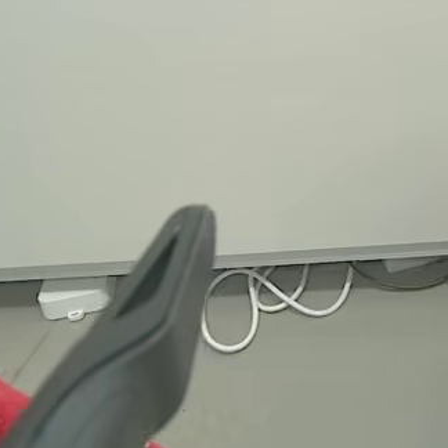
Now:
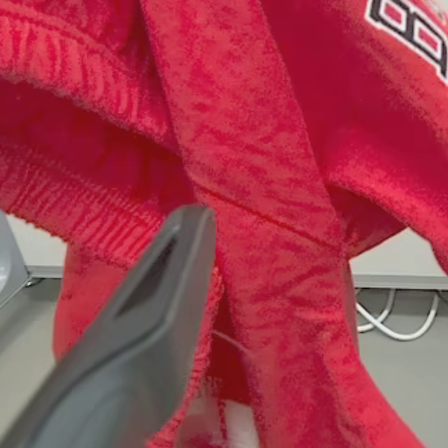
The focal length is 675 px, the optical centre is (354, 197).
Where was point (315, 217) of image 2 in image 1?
moved
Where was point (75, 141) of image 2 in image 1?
moved
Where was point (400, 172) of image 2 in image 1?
moved
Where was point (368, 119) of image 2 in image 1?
moved
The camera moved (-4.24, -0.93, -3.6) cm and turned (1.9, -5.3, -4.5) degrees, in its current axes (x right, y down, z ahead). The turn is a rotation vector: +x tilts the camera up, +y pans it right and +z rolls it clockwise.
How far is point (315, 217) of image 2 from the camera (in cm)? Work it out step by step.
In image 1: it moved, so can't triangulate
Depth: about 15.9 cm
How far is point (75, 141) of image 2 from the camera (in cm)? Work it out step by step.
In image 1: it moved, so can't triangulate
Depth: about 14.7 cm
